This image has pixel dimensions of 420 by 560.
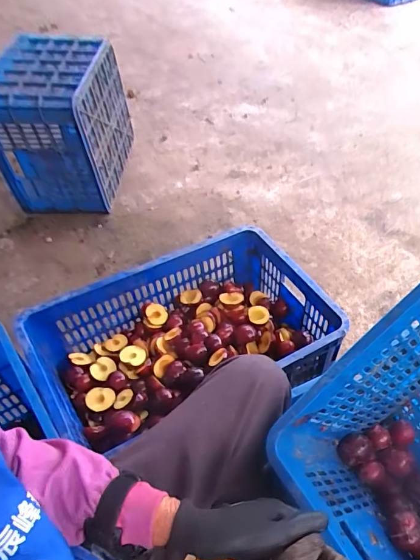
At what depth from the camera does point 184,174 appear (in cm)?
175.7

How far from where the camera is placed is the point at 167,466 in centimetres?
48.1

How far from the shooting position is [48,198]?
60.72 inches

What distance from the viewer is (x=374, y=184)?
5.272 feet

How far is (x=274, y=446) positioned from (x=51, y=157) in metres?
1.272

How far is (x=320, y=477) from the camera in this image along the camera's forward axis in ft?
1.626

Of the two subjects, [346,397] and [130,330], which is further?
[130,330]

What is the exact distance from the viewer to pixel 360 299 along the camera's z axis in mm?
1199

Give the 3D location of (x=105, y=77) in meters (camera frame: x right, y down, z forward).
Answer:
(-0.345, -0.673, 1.688)

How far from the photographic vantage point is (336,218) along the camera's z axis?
1462 mm

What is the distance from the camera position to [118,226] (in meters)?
1.515

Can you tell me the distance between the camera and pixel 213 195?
63.40 inches

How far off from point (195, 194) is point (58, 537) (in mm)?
1439

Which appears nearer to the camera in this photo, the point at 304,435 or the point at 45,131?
the point at 304,435

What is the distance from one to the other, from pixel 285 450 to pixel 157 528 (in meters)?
0.225

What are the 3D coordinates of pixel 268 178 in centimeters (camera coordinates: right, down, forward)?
(24.7, -36.7, 167.1)

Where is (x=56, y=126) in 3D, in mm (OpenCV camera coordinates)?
(-442, -424, 1415)

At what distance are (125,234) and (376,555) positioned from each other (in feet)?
4.252

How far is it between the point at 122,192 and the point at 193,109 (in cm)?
75.3

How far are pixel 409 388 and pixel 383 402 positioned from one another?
0.058m

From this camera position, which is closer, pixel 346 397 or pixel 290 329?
pixel 346 397

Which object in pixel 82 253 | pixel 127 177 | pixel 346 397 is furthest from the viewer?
pixel 127 177

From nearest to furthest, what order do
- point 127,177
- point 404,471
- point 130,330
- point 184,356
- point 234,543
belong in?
1. point 234,543
2. point 404,471
3. point 184,356
4. point 130,330
5. point 127,177
